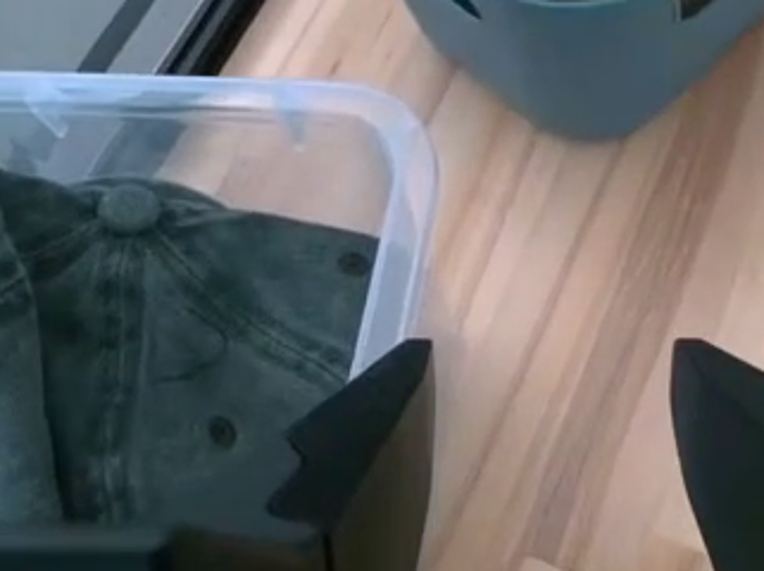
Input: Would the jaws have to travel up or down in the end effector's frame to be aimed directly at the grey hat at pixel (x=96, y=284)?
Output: down
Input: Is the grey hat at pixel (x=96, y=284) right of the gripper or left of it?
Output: left
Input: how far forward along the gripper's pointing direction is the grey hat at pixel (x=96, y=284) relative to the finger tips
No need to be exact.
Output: about 10 centimetres
